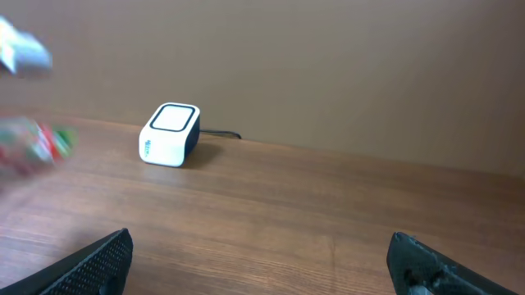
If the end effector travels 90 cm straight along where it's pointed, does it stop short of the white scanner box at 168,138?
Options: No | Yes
No

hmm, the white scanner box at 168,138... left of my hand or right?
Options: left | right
left

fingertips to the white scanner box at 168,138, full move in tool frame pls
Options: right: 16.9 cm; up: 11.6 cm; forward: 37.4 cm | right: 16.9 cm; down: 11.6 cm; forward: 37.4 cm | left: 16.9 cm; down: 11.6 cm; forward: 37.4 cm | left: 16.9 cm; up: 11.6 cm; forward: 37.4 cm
left: 16.9 cm; down: 11.6 cm; forward: 37.4 cm

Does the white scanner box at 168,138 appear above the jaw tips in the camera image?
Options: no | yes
yes

